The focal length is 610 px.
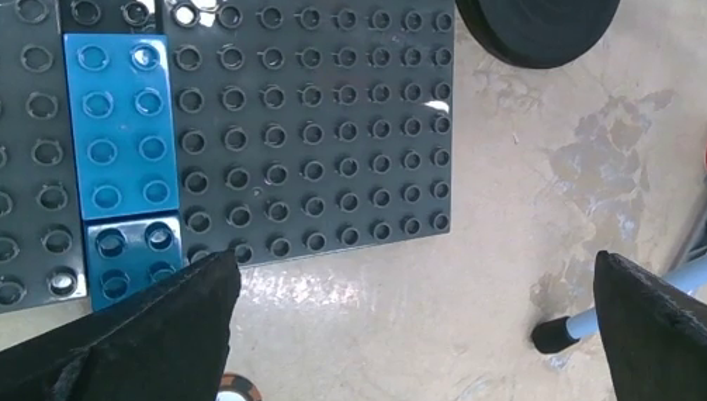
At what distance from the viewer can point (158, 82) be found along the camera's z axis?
22.7 centimetres

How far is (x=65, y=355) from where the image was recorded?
9.1cm

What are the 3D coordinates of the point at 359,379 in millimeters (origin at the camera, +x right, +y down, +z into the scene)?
(4, 94, 329)

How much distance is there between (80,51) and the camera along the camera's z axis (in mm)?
211

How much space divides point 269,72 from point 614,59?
0.225 metres

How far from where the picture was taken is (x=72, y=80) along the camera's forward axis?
0.214m

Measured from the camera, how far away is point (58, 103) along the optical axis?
21.8 cm

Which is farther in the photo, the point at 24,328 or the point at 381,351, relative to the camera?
the point at 381,351

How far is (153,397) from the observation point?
11.1cm

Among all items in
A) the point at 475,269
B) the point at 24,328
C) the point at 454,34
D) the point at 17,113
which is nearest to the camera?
the point at 17,113

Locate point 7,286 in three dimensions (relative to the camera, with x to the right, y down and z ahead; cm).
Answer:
(-11.8, 2.9, 23.0)

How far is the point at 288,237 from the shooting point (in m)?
0.272

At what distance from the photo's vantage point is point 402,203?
290mm

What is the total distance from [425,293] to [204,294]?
217mm

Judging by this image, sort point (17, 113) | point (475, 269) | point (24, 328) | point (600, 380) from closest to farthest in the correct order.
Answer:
point (17, 113) < point (24, 328) < point (475, 269) < point (600, 380)

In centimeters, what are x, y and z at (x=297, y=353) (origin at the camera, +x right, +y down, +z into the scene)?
(-2.6, 7.5, 30.9)

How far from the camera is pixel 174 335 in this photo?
118 mm

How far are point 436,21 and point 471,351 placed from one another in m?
0.195

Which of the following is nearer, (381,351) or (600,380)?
(381,351)

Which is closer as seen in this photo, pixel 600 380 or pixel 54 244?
pixel 54 244

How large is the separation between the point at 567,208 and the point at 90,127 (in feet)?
0.877

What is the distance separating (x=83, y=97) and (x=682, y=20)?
1.173ft

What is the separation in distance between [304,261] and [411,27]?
0.121 metres
